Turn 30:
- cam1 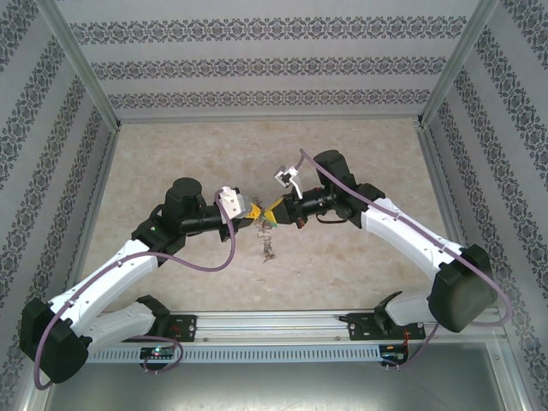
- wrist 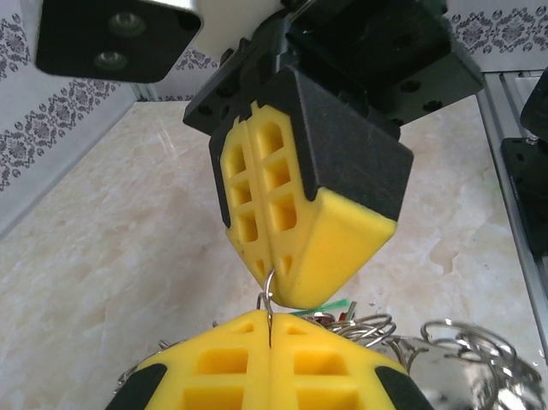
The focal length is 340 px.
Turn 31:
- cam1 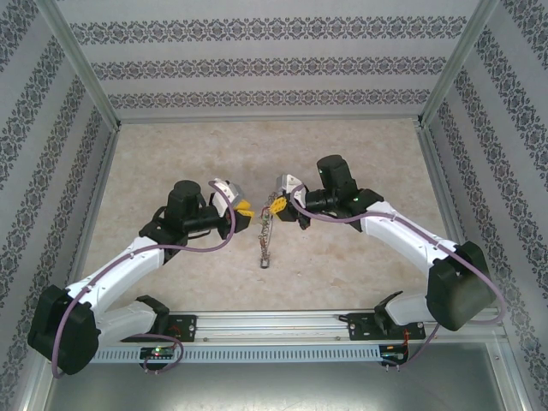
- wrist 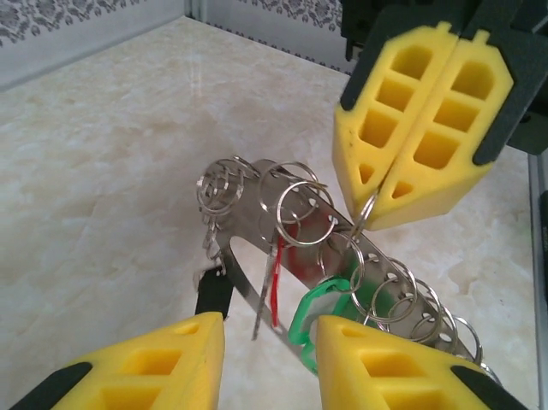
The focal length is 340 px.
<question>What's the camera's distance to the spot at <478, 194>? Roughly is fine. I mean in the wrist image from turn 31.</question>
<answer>45 cm</answer>
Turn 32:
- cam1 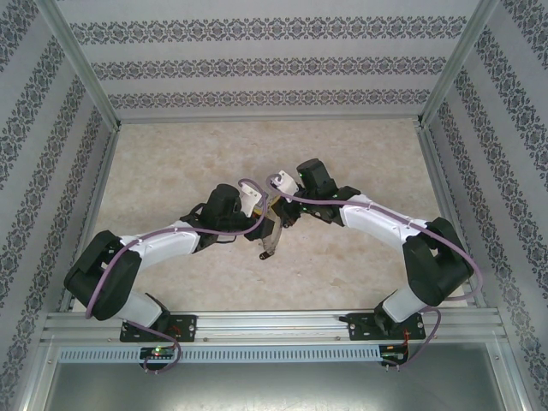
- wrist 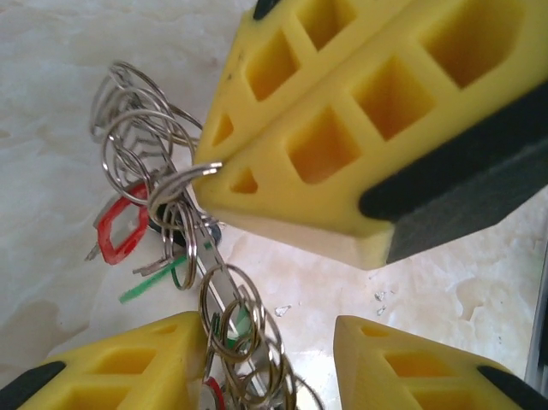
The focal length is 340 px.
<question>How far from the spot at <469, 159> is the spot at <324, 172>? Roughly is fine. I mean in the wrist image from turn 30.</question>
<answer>47 cm</answer>
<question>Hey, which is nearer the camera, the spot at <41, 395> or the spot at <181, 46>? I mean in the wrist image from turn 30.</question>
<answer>the spot at <181, 46></answer>
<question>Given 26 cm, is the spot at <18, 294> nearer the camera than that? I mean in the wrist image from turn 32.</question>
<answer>yep</answer>
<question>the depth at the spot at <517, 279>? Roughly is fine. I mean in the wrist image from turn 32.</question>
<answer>32 cm</answer>
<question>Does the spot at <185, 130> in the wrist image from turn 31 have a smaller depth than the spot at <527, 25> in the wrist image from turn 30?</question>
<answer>yep</answer>
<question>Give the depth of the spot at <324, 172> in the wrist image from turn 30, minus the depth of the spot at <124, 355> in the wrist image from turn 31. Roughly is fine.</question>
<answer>2 cm</answer>
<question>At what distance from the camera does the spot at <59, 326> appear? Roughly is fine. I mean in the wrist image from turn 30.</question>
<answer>39 cm</answer>
